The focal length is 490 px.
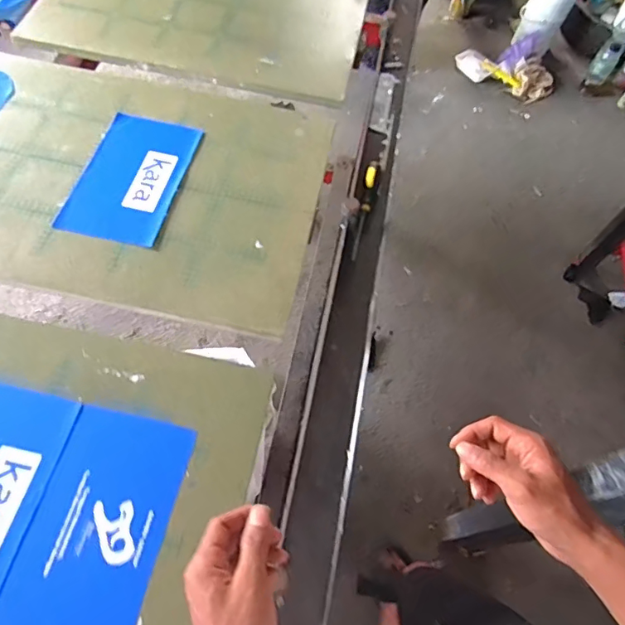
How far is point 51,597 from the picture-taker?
1.695ft

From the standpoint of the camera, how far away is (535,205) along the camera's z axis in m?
1.90

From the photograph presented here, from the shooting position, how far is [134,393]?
2.039 feet

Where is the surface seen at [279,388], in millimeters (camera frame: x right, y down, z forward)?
(-42, 98, 632)

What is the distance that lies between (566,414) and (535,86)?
1.44 metres

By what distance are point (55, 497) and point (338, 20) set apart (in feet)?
3.29

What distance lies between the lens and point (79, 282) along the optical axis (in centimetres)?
68.3

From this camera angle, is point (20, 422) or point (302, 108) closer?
point (20, 422)

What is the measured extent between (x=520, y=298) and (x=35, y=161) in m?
1.50

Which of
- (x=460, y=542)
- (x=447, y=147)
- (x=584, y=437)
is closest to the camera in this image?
(x=460, y=542)

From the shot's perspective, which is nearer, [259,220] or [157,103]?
[259,220]

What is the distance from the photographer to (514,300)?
5.573 feet

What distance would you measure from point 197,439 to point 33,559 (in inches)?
8.19

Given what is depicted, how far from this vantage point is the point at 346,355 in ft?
2.21

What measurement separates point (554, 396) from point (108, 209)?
1.43 m

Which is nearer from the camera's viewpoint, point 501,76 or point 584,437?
point 584,437

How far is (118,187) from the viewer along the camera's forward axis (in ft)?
2.55

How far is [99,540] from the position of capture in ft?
1.79

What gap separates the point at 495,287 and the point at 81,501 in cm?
148.9

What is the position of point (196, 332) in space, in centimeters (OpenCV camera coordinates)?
(-16.3, 2.8, 68.3)

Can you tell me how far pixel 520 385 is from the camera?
158.2 centimetres

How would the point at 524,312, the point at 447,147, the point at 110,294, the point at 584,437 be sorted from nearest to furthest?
the point at 110,294 < the point at 584,437 < the point at 524,312 < the point at 447,147

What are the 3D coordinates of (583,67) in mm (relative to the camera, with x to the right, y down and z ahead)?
(1202, -1085, 2154)
